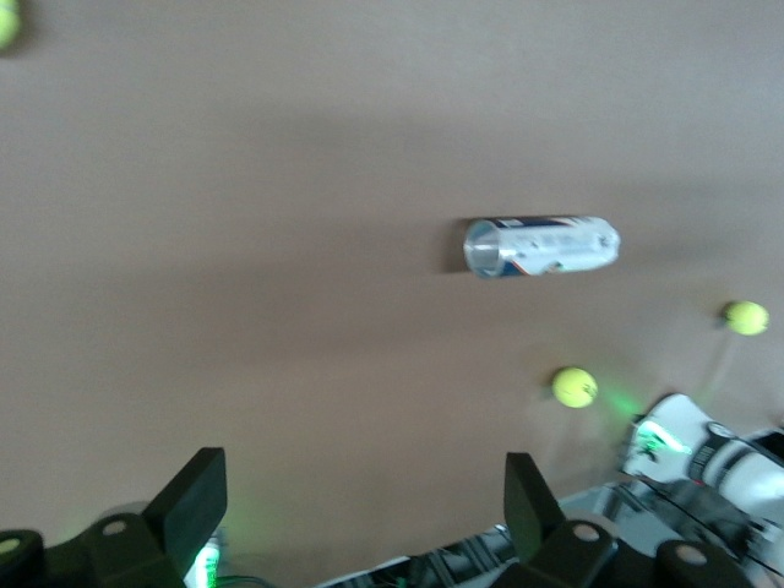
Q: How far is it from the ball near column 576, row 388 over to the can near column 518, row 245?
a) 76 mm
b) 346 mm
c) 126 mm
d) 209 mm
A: b) 346 mm
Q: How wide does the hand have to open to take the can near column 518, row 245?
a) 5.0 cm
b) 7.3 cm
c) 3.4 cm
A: b) 7.3 cm
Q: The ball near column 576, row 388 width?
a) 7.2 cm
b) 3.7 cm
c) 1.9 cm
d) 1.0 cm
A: a) 7.2 cm
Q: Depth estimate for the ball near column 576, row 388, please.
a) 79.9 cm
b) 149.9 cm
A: a) 79.9 cm
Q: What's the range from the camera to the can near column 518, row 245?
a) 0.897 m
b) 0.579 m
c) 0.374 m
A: b) 0.579 m
